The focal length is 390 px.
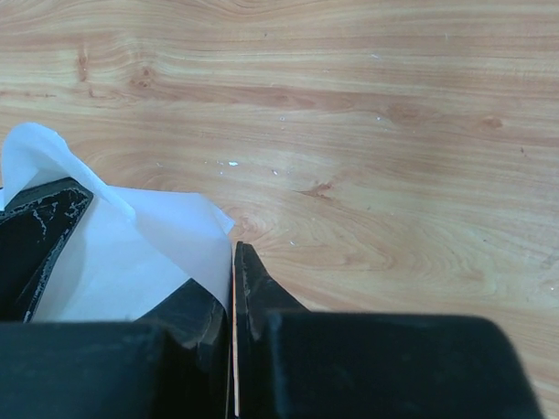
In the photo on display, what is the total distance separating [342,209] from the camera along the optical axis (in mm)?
280

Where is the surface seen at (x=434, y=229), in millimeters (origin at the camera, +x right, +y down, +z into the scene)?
(95, 12, 257)

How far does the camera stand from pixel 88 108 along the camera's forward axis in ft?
1.256

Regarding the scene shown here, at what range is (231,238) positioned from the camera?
0.321 m

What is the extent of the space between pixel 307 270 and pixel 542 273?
0.139m

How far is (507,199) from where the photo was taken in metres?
0.239

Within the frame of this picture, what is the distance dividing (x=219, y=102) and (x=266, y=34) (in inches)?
2.51

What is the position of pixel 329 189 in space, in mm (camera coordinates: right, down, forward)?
(35, -14, 283)

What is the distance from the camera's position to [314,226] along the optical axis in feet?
0.953

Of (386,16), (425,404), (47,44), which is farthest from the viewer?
(47,44)

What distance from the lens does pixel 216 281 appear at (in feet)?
0.335

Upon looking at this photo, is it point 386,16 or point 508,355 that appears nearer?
point 508,355

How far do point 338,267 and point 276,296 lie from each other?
0.199 meters

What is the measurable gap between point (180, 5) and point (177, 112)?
0.091 m

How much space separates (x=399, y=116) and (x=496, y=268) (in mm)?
107

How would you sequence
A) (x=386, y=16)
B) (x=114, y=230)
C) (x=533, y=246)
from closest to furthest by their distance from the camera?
1. (x=114, y=230)
2. (x=533, y=246)
3. (x=386, y=16)

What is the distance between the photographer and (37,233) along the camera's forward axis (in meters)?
0.127

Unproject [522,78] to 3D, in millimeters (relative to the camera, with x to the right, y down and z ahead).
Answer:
(133, -73, 231)

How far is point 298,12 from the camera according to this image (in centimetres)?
28.1

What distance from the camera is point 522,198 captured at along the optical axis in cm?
23.6

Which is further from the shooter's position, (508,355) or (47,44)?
(47,44)

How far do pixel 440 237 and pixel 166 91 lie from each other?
248mm

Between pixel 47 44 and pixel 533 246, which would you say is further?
pixel 47 44
